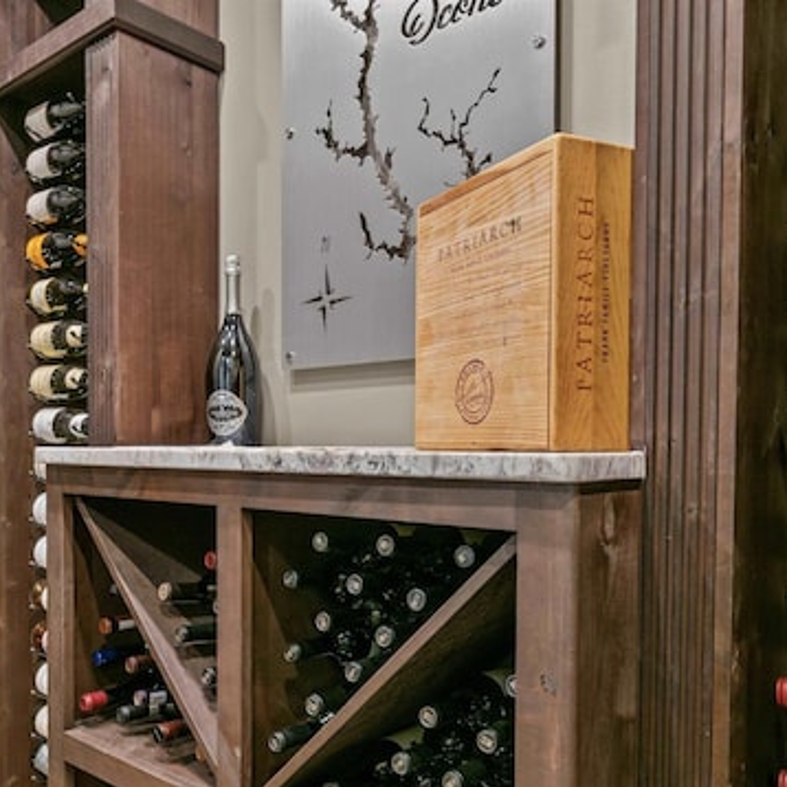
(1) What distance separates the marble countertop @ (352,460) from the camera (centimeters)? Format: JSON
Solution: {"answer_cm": 140.2}
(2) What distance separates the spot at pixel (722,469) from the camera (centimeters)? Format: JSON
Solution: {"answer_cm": 127.1}
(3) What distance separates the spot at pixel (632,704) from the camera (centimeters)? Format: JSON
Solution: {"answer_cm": 132.9}
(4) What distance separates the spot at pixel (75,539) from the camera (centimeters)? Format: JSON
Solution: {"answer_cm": 198.0}
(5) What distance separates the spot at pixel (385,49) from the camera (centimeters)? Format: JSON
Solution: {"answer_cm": 182.2}
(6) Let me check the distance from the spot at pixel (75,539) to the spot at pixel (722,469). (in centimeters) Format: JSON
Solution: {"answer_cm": 122.6}
